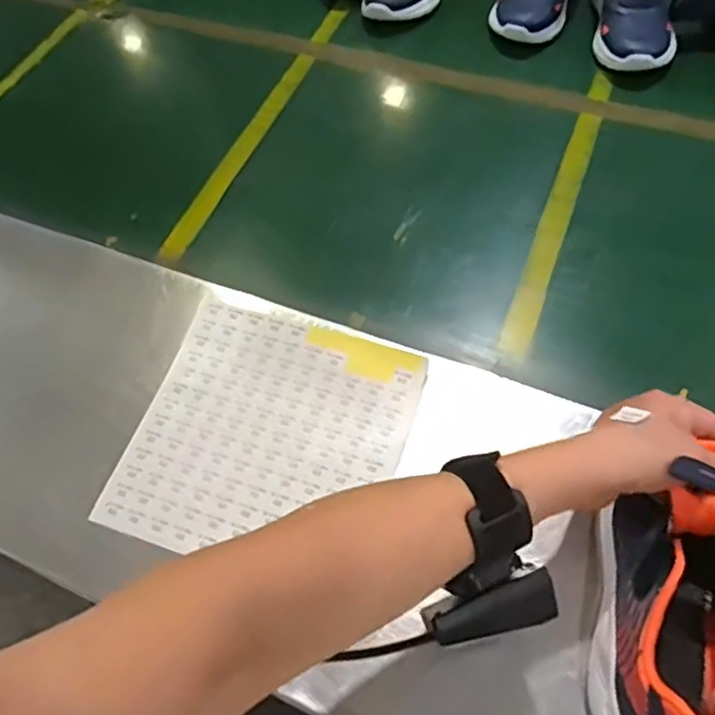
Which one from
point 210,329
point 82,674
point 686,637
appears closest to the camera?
point 82,674

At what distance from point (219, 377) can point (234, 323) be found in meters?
0.048

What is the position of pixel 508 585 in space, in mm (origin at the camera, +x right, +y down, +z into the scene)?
(81, 121, 351)

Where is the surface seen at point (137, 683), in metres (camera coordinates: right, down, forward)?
(-0.075, 0.112, 0.234)

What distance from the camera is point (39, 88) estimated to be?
2.624 ft

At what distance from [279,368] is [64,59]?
0.569m

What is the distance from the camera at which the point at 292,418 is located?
0.518 metres

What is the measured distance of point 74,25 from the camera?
0.832 m

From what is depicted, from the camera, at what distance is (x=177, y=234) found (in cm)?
65.1

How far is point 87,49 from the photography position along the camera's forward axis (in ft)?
2.679

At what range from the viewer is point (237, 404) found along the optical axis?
525 millimetres

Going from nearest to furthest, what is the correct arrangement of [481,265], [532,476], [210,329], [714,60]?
[532,476]
[210,329]
[481,265]
[714,60]

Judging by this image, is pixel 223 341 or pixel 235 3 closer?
pixel 223 341

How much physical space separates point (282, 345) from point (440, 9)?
1.801 feet

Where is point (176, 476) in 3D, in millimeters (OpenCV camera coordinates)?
(-138, 90, 508)

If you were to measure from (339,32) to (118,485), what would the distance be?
590 mm

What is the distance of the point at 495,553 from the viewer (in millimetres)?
337

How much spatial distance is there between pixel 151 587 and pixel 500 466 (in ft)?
0.579

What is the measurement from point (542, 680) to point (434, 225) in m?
0.406

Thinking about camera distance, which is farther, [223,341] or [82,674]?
[223,341]

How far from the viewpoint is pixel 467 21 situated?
825 millimetres

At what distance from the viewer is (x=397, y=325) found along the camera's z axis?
1.911 feet

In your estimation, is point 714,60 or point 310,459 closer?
point 310,459
